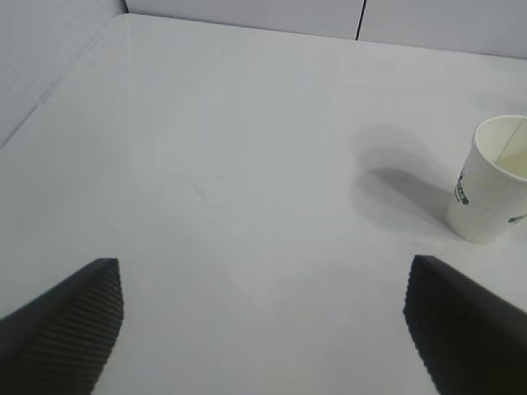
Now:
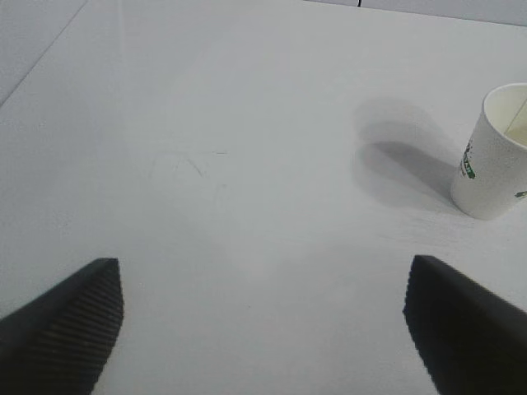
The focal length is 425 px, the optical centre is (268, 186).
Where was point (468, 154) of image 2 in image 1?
[462, 181]
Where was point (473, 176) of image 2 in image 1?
[466, 202]
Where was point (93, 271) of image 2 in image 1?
on the gripper
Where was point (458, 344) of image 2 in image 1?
on the gripper
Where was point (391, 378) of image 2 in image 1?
out of view
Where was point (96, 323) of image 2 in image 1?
on the gripper
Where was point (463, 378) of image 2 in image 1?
on the gripper
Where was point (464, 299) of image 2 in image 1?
on the gripper
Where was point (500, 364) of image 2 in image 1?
on the gripper
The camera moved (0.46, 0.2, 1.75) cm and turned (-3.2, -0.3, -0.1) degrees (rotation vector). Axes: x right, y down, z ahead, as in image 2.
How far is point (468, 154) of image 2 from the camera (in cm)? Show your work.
Match in image 1: (462, 181)
Lens distortion: small
With the camera's turn undone = (462, 181) rotated by (3.2, 0.3, 0.1) degrees = (465, 158)
Parallax in y = 158 − 154 = 4 px, too small to triangulate
Depth by eye ≈ 39.8 cm
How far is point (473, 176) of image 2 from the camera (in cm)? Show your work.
Match in image 1: (466, 202)
Lens distortion: small
With the camera's turn undone = (466, 202) rotated by (3.2, 0.3, 0.1) degrees = (469, 179)
Parallax in x = 469 − 473 = -4 px, too small to triangulate
Depth by eye ≈ 40.0 cm
